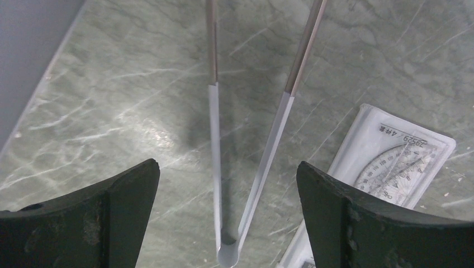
Tell me how far the end effector's fingertips are from the protractor. No need to be exact. Answer: 5 in
